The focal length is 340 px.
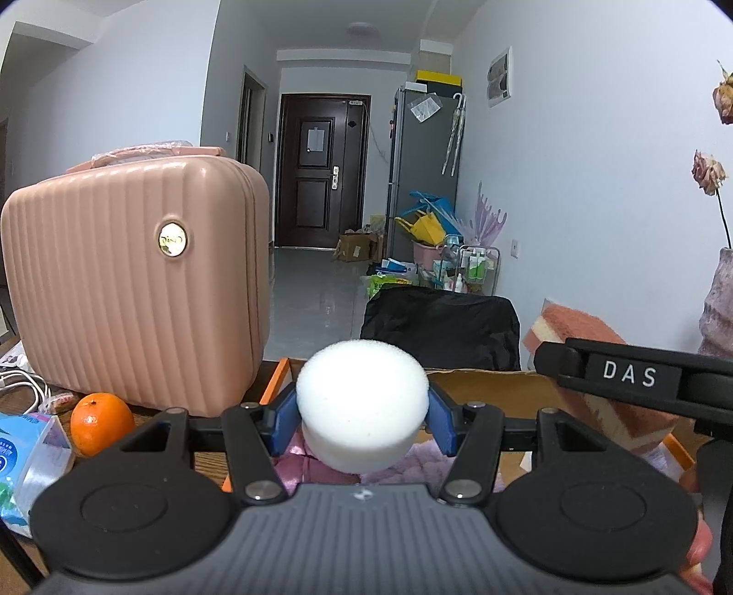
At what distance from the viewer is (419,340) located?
1.08 meters

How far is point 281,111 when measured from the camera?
3891mm

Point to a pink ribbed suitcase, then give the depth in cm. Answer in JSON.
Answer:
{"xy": [133, 284], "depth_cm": 22.9}

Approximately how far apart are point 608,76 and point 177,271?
1335 mm

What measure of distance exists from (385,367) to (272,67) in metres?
4.47

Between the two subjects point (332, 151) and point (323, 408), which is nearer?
point (323, 408)

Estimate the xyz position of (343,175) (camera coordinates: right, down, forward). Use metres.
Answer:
(-0.279, -1.713, 4.249)

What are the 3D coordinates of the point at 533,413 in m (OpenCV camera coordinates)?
(0.171, 0.109, 0.307)

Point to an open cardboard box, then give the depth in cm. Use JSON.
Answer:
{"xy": [486, 389], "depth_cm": 29.6}

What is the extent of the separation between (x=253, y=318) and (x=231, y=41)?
299.5cm

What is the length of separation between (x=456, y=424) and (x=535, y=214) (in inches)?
61.49

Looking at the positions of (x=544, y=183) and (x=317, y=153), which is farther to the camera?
(x=317, y=153)

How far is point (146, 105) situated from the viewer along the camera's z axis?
1.89 m

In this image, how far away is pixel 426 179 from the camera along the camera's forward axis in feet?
8.64

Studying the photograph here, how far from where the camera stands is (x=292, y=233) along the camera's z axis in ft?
14.74

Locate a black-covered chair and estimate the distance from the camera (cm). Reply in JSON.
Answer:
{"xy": [442, 327], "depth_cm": 106.6}

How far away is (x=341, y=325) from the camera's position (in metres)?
2.45

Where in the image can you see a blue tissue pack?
(28, 462)

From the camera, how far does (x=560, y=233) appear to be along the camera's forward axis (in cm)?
119.5

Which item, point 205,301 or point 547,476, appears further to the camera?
point 205,301

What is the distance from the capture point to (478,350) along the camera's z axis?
1.05 m

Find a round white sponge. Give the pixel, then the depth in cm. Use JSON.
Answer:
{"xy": [362, 403], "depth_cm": 12.6}
